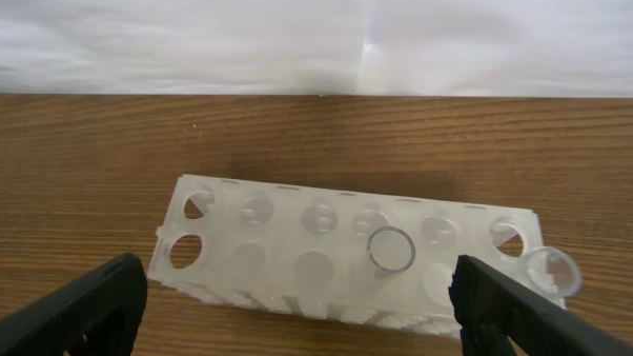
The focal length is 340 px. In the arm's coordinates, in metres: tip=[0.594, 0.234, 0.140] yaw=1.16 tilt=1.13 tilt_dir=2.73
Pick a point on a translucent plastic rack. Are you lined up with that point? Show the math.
Translucent plastic rack: pixel (323, 254)
Going straight down, the gripper lands at: (310, 307)
Offset right in the picture ≈ 0.006 m
Offset up in the picture ≈ 0.023 m
Picture right, in the arm's axes = (cos(yaw), sin(yaw)) = (cos(1.16), sin(1.16)) = (0.399, 0.917)
Picture up, in the arm's axes = (-sin(yaw), cos(yaw)) = (-0.917, 0.399)
Move = offset right × picture right + offset up × picture up = 0.006 × (0.399, 0.917) + 0.023 × (-0.917, 0.399) = (-0.019, 0.015) m
Goal = tip + move = (0.594, 0.234) + (-0.019, 0.015) = (0.575, 0.249) m
Distance to move = √((-0.019)² + 0.015²) = 0.024 m
Lined up (within 0.02 m)? 0.024 ≥ 0.02, so no
